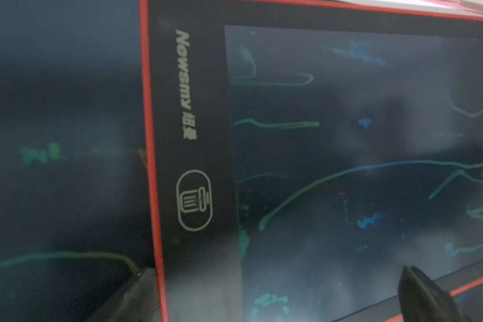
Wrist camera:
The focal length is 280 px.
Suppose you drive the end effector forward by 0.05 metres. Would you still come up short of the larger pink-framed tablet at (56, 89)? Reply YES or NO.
NO.

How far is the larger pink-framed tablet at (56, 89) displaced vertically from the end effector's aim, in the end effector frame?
0.057 metres up.

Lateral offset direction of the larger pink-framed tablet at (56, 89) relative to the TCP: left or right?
Left.

